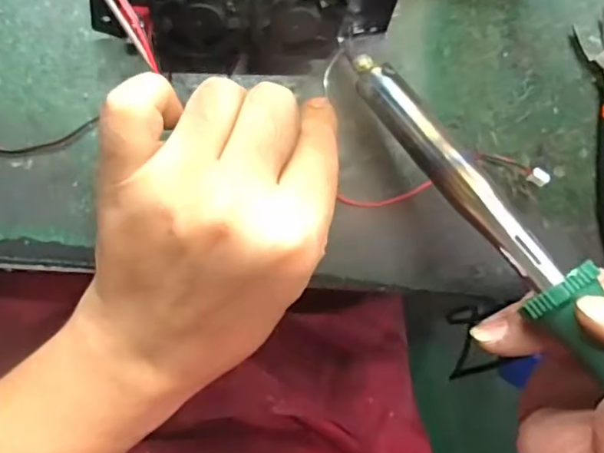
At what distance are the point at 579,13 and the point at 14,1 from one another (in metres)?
0.30

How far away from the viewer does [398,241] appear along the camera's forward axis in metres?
0.30

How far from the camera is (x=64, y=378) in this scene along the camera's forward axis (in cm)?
22.2

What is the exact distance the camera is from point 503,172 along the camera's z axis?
1.031 feet

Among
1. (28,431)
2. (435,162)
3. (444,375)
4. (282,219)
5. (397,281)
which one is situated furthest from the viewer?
(444,375)

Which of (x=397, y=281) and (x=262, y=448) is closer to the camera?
(x=397, y=281)

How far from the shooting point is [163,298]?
8.28 inches

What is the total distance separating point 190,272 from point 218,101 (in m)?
0.06

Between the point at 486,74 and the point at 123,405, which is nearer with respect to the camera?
the point at 123,405

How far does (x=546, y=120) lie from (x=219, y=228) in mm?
214

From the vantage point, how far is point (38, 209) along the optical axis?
0.26 metres

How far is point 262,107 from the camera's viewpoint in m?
0.20

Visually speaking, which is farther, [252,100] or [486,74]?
[486,74]

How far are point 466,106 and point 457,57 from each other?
2.7 cm

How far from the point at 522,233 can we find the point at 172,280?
0.460 ft

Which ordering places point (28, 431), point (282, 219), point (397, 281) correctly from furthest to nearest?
point (397, 281), point (28, 431), point (282, 219)

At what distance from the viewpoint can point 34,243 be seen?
260mm

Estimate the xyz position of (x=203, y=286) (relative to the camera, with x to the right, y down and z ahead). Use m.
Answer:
(-0.037, 0.021, 0.206)

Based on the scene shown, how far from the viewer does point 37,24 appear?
257 mm

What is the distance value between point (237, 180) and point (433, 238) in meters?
0.14

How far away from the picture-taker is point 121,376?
0.22 meters

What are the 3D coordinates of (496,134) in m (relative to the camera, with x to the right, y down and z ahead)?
(0.103, -0.051, 0.312)

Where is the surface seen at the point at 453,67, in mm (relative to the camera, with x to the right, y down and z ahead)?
(80, -86, 304)
